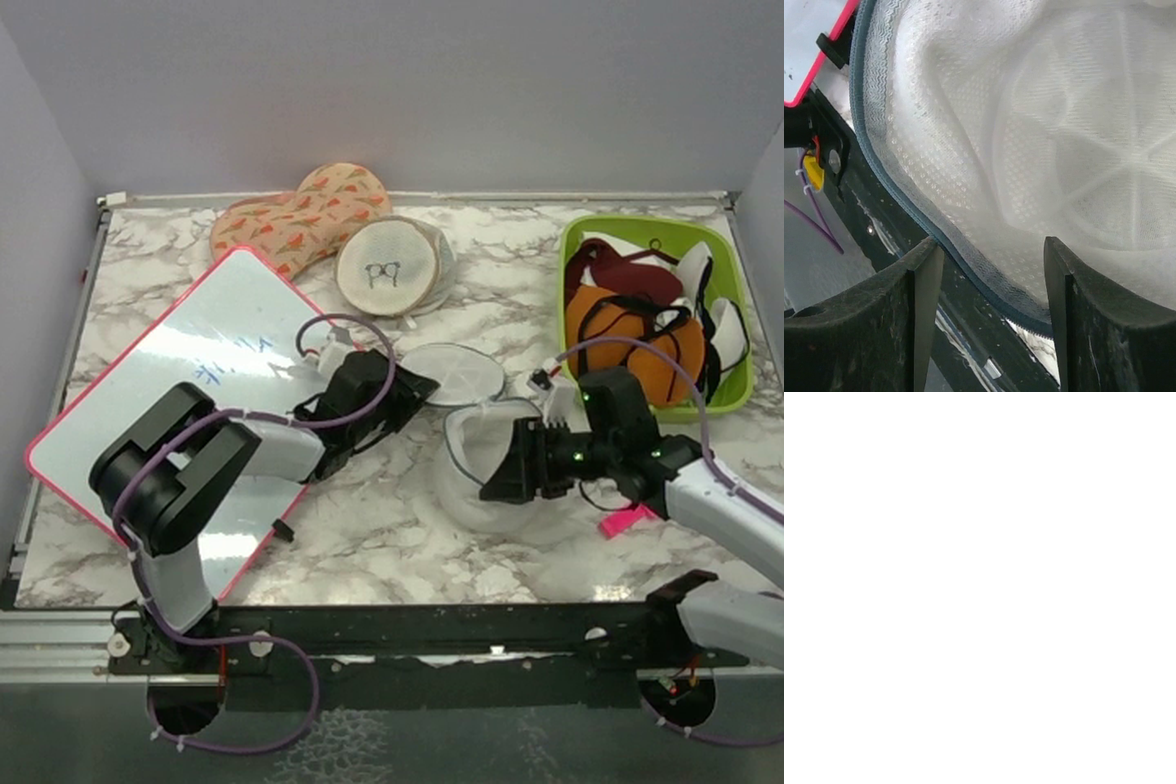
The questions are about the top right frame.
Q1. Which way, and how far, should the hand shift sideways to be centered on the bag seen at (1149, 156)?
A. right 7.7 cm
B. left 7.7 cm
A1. A

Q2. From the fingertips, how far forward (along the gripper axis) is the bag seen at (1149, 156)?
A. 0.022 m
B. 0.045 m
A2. B

